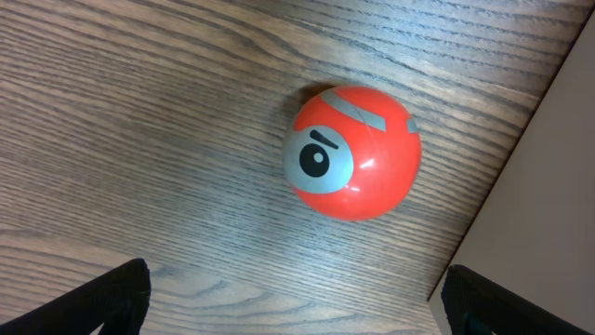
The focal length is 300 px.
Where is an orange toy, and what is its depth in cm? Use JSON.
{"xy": [351, 145], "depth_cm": 10.7}
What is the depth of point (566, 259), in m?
0.115
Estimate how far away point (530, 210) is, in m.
0.138
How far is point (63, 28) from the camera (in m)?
0.146
